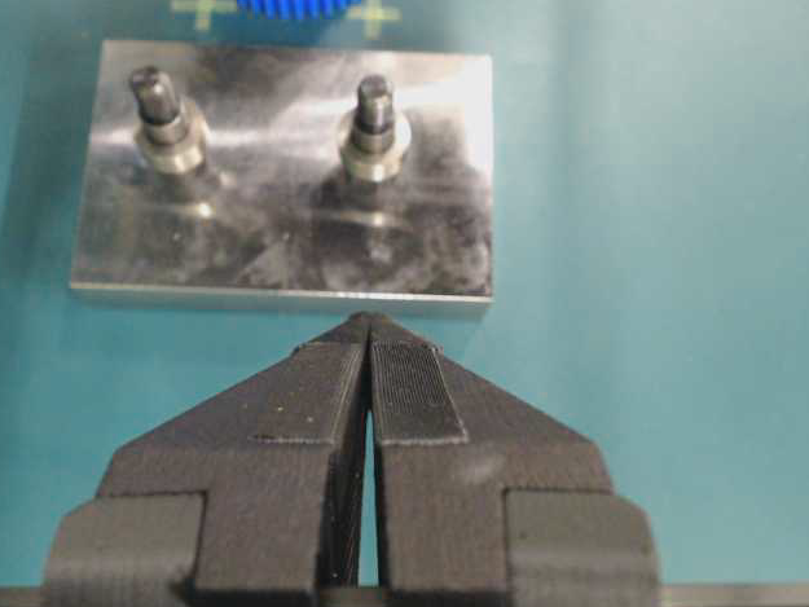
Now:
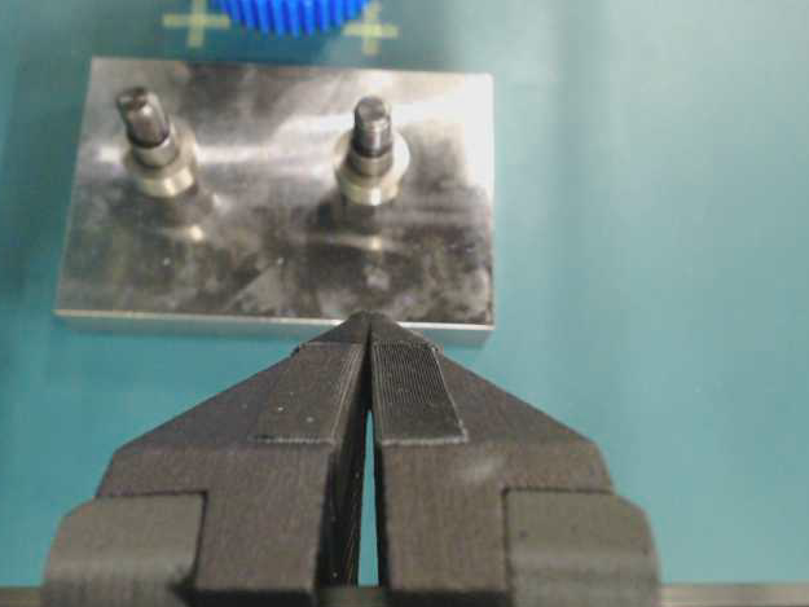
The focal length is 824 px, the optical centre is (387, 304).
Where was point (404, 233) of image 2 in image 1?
[406, 209]
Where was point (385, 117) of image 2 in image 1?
[387, 94]
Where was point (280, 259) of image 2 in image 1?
[286, 234]
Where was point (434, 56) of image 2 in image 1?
[434, 37]
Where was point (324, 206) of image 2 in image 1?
[328, 183]
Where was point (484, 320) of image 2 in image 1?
[484, 292]
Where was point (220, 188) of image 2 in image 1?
[228, 166]
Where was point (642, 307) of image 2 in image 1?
[637, 281]
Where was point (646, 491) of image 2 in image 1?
[640, 457]
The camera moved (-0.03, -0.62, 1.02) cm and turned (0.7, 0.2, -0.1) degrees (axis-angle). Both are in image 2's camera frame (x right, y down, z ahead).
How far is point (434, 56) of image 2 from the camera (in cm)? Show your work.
Same point in image 1: (434, 37)
Lens distortion: small
Without the rotation = (434, 37) rotated by (-0.7, -0.2, 0.1) degrees = (431, 48)
Parallax in y = 48 - 56 = -8 px, too small to triangulate
Depth by eye ≈ 33.7 cm
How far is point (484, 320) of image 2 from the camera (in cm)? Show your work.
Same point in image 1: (484, 292)
Lens distortion: small
Without the rotation = (484, 292) rotated by (-0.7, -0.2, 0.1) degrees = (481, 302)
Parallax in y = 302 - 320 = -18 px
Pixels from centre = 302 - 304 = -2 px
Depth = (focal length * move down - pixels from centre * move ahead) / parallax = (824 * (-0.62) - (-2) * 1.02) / (-18) = (-510.88 - (-2.04)) / (-18) = -508.84 / (-18) = 28.3 cm
